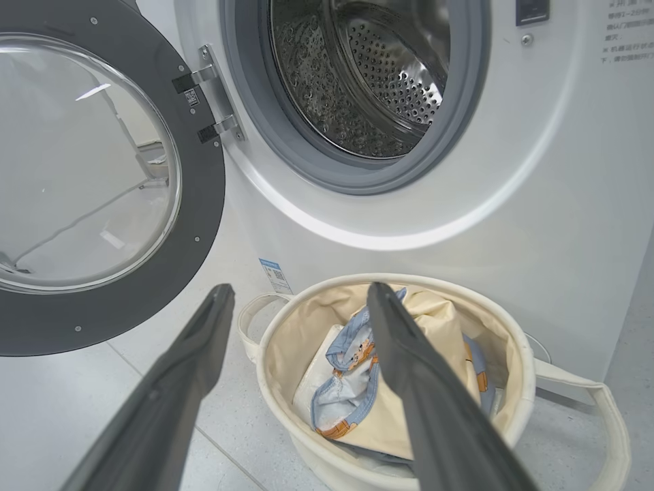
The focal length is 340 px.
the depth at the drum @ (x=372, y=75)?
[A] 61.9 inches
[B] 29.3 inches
[B] 29.3 inches

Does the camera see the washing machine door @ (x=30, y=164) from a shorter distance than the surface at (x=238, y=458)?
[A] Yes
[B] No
[A] Yes

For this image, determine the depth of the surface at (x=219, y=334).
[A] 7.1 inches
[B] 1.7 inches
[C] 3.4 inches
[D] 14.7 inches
[C] 3.4 inches

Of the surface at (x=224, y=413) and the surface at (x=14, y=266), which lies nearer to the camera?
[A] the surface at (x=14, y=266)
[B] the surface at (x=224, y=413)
[A] the surface at (x=14, y=266)

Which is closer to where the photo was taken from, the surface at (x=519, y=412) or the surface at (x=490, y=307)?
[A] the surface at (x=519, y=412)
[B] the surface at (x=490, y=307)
[A] the surface at (x=519, y=412)

